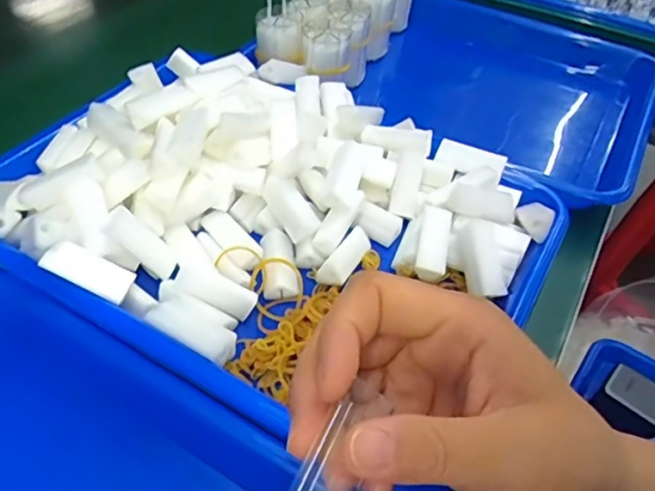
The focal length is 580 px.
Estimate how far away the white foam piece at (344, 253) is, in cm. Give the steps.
Opposite edges: (363, 231), (320, 284)
True size: about 4.1 cm
Apparent size = sqrt((363 - 320)^2 + (284 - 231)^2) = 68 px
Distance from the camera = focal length * true size / apparent size = 580 * 4.1 / 68 = 35.0 cm
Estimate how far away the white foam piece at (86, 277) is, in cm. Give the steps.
Opposite edges: (47, 250), (128, 290)
True size: about 4.8 cm
Apparent size = sqrt((128 - 47)^2 + (290 - 250)^2) = 90 px
Distance from the camera = focal length * true size / apparent size = 580 * 4.8 / 90 = 30.9 cm
